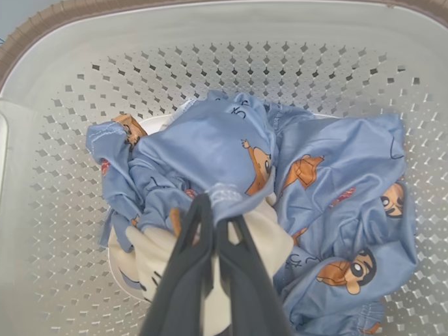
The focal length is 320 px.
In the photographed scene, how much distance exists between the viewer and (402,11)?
0.547 feet

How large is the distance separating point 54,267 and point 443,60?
286 millimetres

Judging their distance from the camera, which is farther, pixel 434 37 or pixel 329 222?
pixel 329 222

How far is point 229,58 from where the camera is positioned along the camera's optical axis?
9.11 inches

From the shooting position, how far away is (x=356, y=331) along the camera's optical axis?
0.206 m

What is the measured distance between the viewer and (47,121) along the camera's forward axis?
0.224 m

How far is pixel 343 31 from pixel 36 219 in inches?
9.35

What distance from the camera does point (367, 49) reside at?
0.660 feet

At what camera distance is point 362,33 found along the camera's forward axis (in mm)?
189

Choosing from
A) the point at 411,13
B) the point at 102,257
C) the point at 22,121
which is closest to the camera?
the point at 411,13

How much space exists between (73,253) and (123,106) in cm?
13.1

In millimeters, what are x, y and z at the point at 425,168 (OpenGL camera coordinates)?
(135, 0, -216)

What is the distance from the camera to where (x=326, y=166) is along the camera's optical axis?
0.777 feet

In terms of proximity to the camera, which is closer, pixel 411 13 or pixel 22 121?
pixel 411 13

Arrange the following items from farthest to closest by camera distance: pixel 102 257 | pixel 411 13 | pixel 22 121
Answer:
pixel 102 257 → pixel 22 121 → pixel 411 13

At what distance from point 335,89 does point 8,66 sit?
0.224 m

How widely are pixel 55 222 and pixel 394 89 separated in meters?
0.261

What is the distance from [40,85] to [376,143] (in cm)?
23.6

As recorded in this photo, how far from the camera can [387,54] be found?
19.9cm

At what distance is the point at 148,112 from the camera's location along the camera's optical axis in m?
0.295

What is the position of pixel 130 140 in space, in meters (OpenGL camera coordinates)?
(-0.064, 0.018, -0.216)

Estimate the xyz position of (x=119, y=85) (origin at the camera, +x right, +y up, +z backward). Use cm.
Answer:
(-8.4, 6.7, -25.5)
